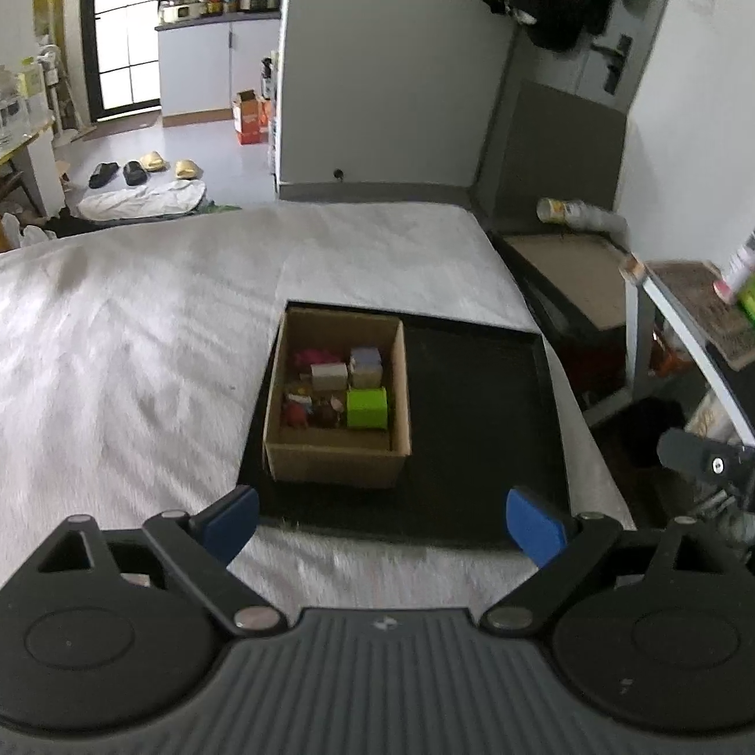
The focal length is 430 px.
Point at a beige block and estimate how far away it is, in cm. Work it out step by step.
Pixel: (330, 376)
Edges: (311, 378), (348, 376)
Apparent span = √((348 − 311)² + (378 − 376)²) = 37 px
True span ≈ 4.6 cm
Distance = focal length × true span ÷ apparent span = 430 × 4.6 ÷ 37 = 53.5 cm
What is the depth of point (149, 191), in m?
1.669
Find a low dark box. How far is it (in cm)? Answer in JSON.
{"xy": [570, 273], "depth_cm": 87.5}
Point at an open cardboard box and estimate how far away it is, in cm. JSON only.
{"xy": [338, 453], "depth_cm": 42.0}
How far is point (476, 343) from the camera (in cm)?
65.9
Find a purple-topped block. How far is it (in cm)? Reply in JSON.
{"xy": [365, 366], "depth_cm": 54.4}
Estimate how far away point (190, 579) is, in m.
0.067
